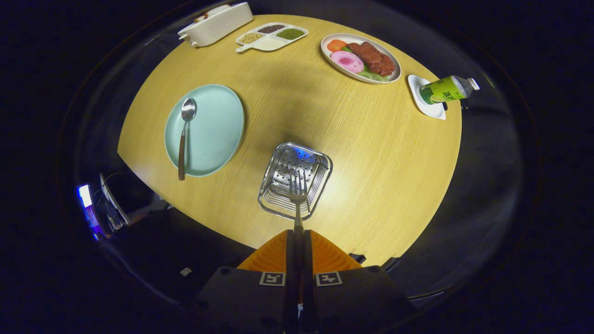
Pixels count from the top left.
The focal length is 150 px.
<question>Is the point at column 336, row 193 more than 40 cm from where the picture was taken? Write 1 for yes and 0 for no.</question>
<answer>0</answer>
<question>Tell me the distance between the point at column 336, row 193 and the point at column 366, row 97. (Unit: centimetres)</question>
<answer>24.3 cm</answer>
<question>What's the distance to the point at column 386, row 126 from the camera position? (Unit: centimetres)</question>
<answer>27.3 cm</answer>
